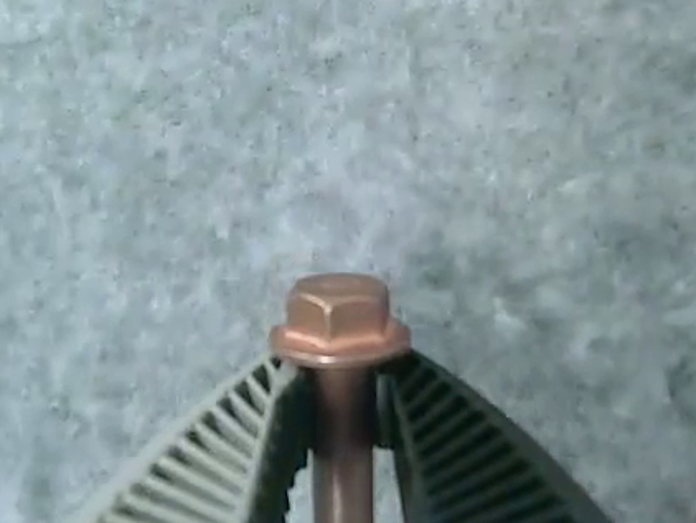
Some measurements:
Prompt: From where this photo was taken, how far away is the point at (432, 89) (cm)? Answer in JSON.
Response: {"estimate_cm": 16.0}

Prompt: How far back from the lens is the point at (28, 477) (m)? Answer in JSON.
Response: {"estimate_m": 0.160}

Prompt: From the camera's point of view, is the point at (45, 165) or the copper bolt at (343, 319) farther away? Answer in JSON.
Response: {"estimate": "point at (45, 165)"}

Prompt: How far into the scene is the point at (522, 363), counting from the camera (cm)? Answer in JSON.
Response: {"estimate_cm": 15.0}

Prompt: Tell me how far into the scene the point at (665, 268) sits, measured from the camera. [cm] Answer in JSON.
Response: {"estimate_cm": 15.0}

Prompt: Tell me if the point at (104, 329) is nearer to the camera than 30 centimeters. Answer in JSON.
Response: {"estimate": true}

